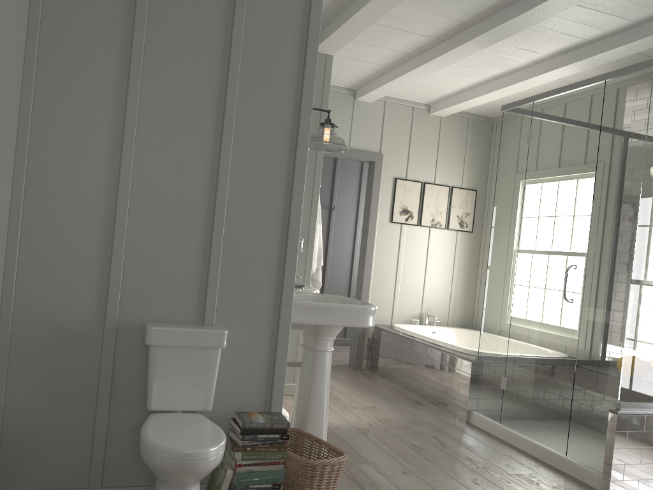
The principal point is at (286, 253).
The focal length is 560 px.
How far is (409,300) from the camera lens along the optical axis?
19.3 ft

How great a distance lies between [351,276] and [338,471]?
181 inches

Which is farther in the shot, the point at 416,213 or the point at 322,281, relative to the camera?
the point at 322,281

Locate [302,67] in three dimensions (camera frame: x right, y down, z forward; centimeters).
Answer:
(7, -83, 251)

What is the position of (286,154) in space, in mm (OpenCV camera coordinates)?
(-1, -440, 2501)

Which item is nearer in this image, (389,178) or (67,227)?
(67,227)

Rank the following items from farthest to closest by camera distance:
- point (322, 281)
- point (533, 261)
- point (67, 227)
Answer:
point (322, 281) > point (533, 261) > point (67, 227)

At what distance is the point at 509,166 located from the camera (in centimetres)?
405

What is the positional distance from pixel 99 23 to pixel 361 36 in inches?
97.9

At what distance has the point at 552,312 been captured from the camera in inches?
139

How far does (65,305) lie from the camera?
224cm

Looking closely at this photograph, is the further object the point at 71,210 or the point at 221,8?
the point at 221,8

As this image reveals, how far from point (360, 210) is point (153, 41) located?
5024 millimetres

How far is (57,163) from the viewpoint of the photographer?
2.21m

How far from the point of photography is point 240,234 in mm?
2449

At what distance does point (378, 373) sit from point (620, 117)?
3168 millimetres

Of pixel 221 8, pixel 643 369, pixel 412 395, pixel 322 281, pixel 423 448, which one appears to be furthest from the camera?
pixel 322 281

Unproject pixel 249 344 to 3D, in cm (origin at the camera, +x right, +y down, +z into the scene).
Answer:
(-17, 40, 248)

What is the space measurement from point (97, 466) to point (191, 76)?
1.65 m

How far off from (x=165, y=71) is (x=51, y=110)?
0.48 m

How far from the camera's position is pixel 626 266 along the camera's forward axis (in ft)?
10.1

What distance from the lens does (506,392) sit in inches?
152

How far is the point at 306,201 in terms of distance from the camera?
14.5 feet
